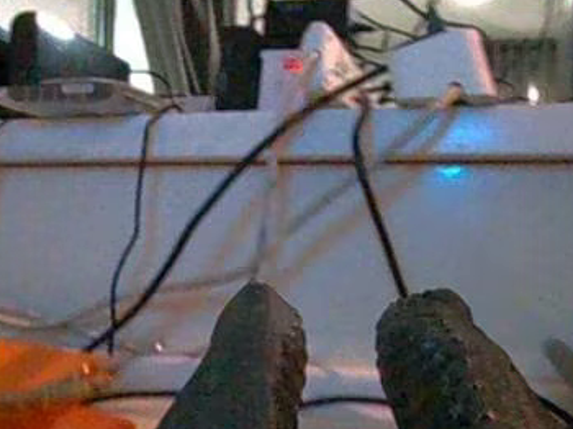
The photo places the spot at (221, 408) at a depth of 6.9 cm.
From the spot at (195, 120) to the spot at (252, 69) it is 9.1 cm.
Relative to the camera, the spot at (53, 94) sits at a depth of 52.2 cm.
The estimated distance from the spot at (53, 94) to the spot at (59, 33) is 17.4 cm.
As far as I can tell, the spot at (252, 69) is 59.0 cm from the camera.
